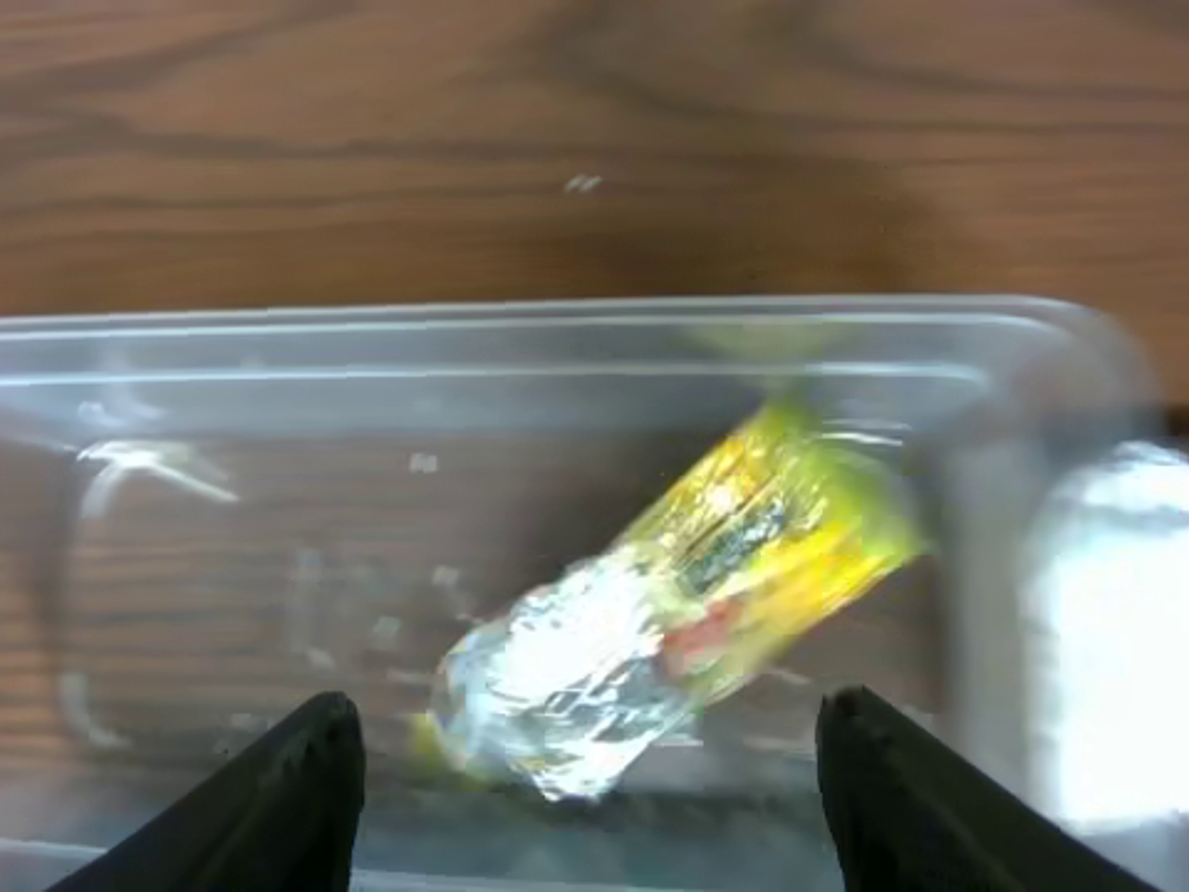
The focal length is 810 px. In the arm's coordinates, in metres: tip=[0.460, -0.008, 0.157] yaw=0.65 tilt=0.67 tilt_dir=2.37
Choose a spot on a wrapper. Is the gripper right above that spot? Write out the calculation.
Wrapper: at (682, 608)
Spot straight below the gripper: (638, 668)
Offset right in the picture ~ 0.012 m
Offset up in the picture ~ 0.016 m
Picture right, in the arm's axes = (cos(yaw), sin(yaw)) = (cos(0.65), sin(0.65)) = (0.796, 0.605)
Picture up, in the arm's axes = (-sin(yaw), cos(yaw)) = (-0.605, 0.796)
Move = offset right * picture right + offset up * picture up = 0.012 * (0.796, 0.605) + 0.016 * (-0.605, 0.796) = (0.000, 0.020) m
New position = tip + move = (0.460, -0.008) + (0.000, 0.020) = (0.460, 0.012) m
Length of the move = sqrt(0.000**2 + 0.020**2) = 0.02000 m
Lined up (within 0.02 m)? 0.02000 >= 0.02, so no
